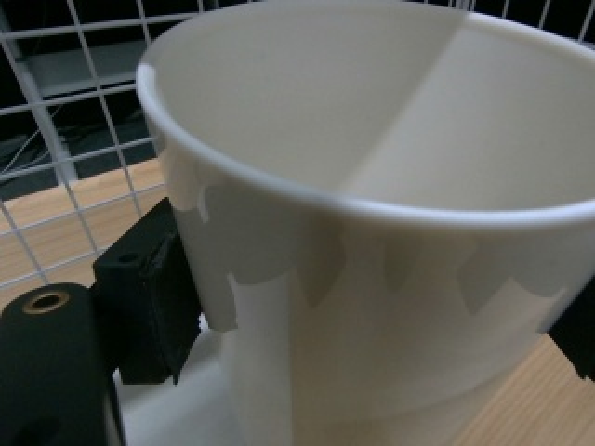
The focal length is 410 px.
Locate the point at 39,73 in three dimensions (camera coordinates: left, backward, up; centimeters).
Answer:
(97.3, -162.1, 56.9)

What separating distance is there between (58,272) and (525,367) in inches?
10.26

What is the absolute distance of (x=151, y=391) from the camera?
0.557 ft

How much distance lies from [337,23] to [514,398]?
174 millimetres

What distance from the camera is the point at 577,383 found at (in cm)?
17.7

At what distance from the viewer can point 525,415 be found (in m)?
0.168

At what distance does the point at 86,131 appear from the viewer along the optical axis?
1.919 m

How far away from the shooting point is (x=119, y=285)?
0.072m

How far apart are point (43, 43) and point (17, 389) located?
2023 mm

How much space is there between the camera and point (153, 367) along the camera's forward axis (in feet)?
0.255

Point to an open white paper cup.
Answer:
(406, 212)

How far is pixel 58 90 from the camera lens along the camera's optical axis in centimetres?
169.0

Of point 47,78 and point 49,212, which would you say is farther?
point 47,78

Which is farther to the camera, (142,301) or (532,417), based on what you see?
(532,417)

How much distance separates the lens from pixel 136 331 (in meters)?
0.075

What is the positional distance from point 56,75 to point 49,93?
7.9cm

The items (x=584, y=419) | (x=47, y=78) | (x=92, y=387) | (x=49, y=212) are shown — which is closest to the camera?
(x=92, y=387)

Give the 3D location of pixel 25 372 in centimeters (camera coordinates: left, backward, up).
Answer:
(3.7, -5.8, -2.0)
